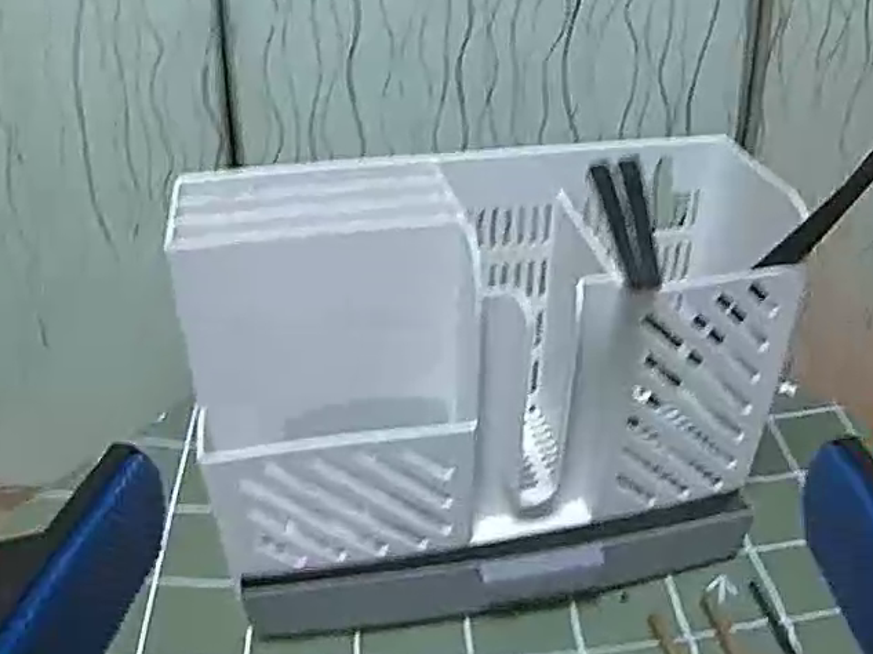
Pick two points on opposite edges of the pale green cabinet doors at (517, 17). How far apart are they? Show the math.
Physical size ~ 43.9 cm
Opposite edges: (228, 36), (749, 3)
Size in pixels = sqrt((749 - 228)**2 + (36 - 3)**2) = 522 px
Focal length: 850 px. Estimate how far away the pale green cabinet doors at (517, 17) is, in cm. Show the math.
Depth = focal length * physical size / size in pixels = 850 * 43.9 / 522 = 71.5 cm
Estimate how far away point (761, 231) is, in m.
0.347
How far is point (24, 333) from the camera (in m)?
0.772
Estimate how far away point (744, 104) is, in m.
0.723
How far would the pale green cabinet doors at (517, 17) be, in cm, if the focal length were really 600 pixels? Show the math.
Depth = focal length * physical size / size in pixels = 600 * 43.9 / 522 = 50.5 cm
